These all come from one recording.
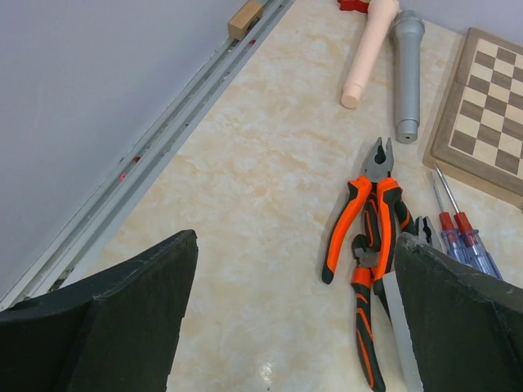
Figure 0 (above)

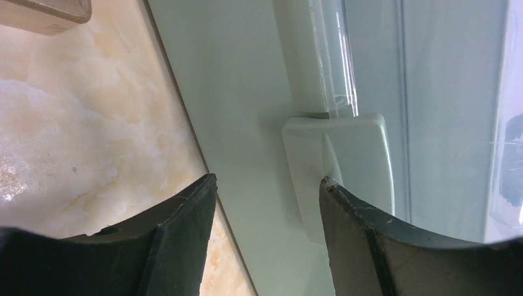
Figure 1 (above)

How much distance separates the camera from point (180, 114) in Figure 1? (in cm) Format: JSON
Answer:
{"answer_cm": 19.7}
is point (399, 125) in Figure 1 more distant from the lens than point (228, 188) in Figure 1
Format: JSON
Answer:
{"answer": false}
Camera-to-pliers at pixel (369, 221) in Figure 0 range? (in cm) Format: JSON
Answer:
{"answer_cm": 38.2}
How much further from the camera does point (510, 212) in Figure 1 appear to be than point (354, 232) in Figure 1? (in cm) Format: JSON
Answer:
{"answer_cm": 7.3}
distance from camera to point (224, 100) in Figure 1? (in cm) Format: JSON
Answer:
{"answer_cm": 17.5}
